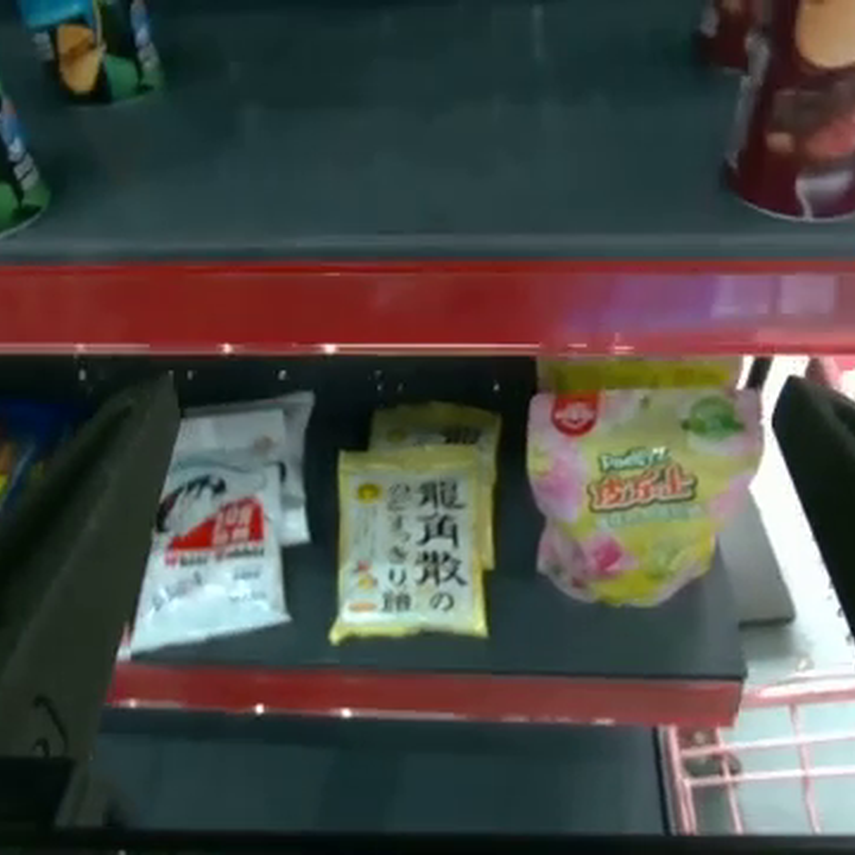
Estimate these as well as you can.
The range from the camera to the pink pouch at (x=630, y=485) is 593 millimetres.
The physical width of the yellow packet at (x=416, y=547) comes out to 122 millimetres.
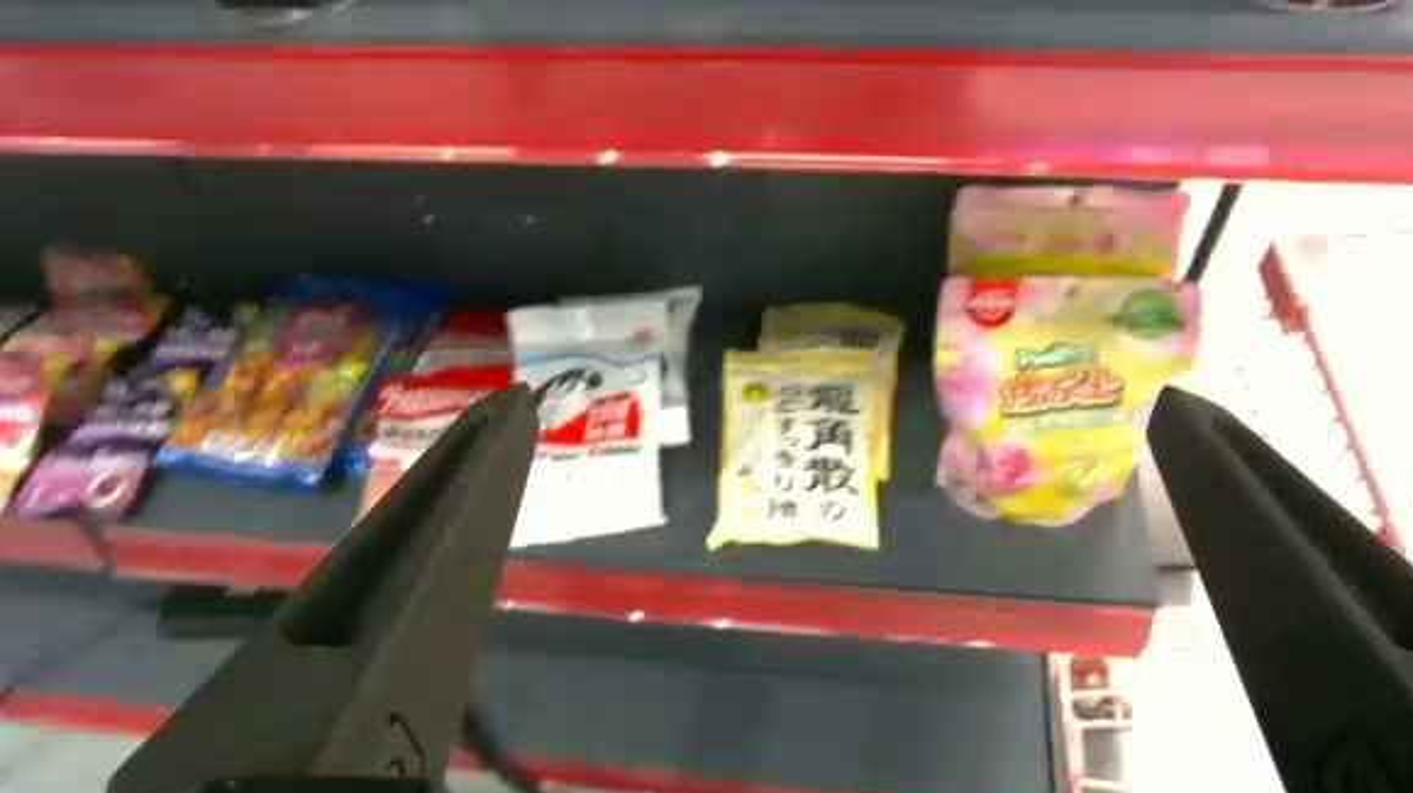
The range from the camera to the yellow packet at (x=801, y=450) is 659 millimetres.
